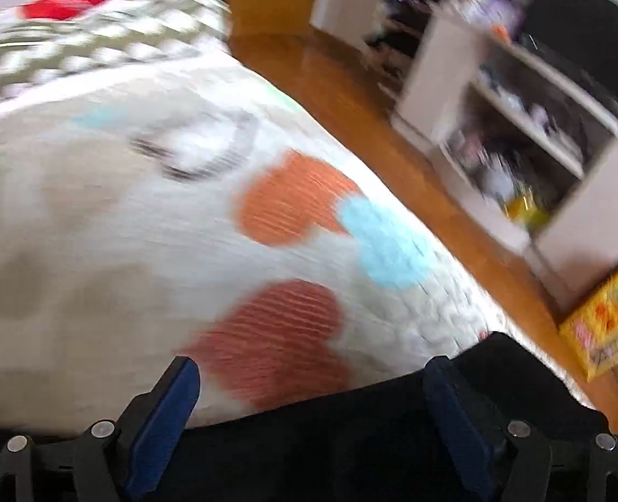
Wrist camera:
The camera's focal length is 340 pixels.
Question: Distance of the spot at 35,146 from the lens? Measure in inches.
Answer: Around 9.6 in.

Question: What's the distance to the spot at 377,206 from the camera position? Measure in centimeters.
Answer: Estimated at 27.2 cm.

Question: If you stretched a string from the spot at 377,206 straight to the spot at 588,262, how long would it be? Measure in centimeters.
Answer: Best guess: 130.3 cm.

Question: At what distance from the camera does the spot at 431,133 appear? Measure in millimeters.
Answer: Depth: 1421 mm.

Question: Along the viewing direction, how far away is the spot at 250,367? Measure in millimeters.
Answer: About 170 mm from the camera.

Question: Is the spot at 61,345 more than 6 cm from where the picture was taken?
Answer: Yep.

